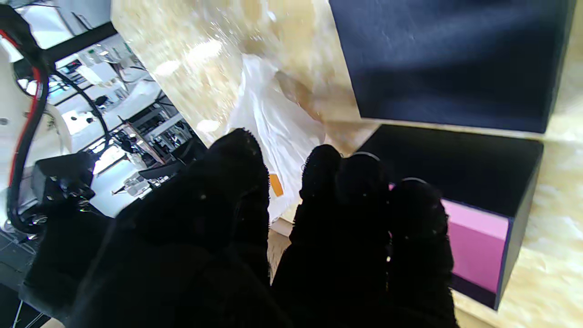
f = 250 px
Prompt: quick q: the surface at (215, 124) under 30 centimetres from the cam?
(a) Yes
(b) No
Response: b

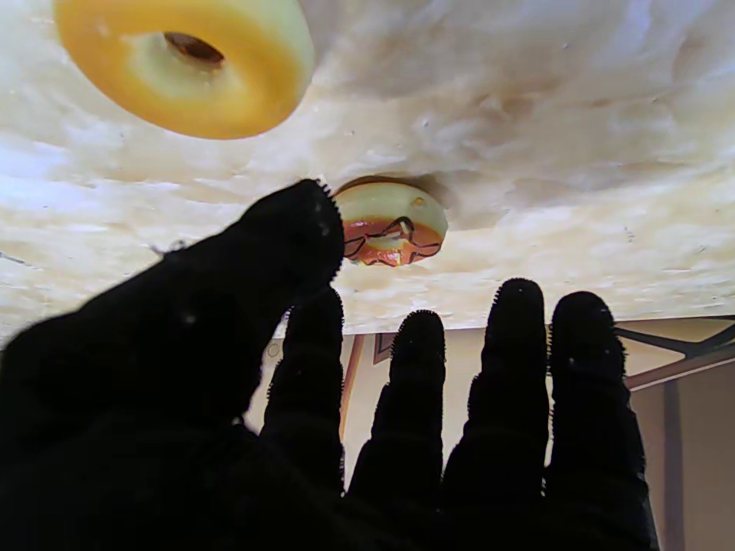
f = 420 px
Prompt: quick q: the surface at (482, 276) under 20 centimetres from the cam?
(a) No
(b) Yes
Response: a

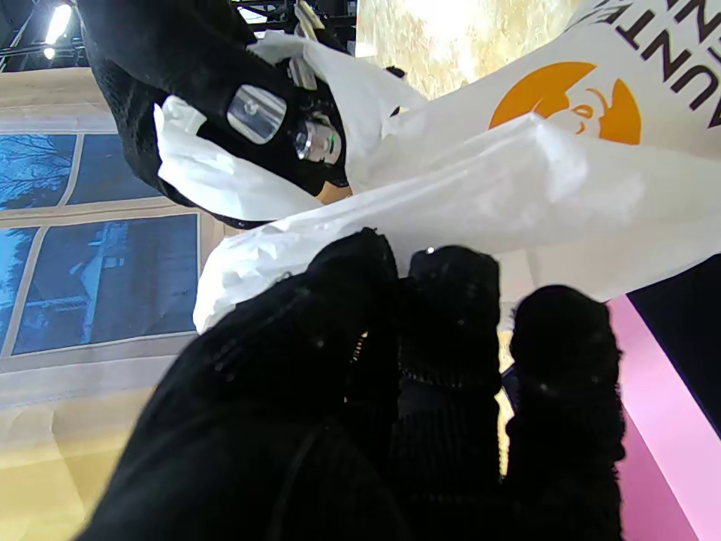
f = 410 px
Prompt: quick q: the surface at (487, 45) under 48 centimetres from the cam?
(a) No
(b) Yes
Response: b

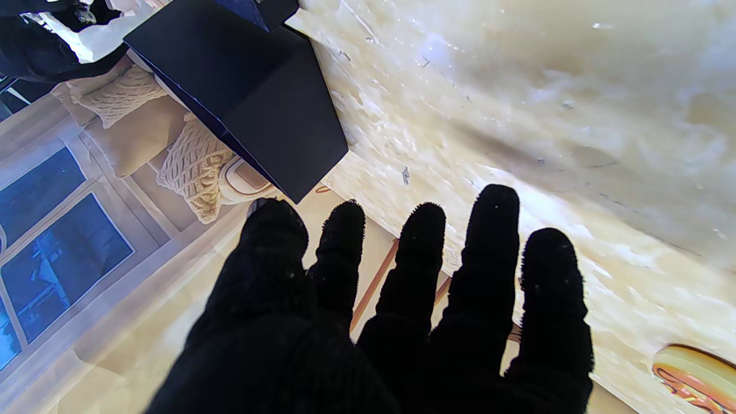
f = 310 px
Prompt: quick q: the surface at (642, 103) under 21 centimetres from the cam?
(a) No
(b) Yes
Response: b

